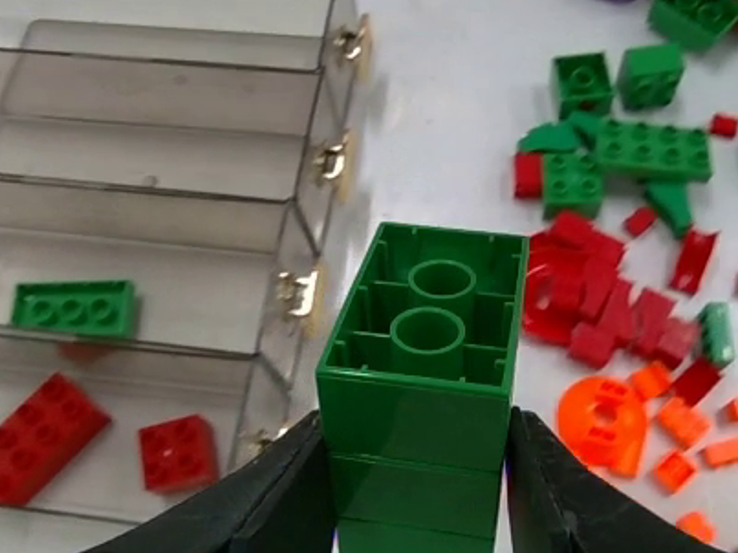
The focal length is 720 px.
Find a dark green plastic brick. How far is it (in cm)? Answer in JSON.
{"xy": [691, 13], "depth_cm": 43.2}
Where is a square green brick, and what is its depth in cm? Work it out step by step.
Position in the image: (394, 493)
Endpoints: (334, 487), (496, 505)
Span in pixels = √((496 − 334)² + (505 − 487)²) = 163 px
Actual span ≈ 3.0 cm
Distance from the camera = focal length × actual span ÷ span in pixels = 720 × 3.0 ÷ 163 = 13.3 cm
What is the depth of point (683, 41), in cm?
43.7
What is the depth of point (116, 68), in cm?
40.3
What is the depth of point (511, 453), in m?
0.13
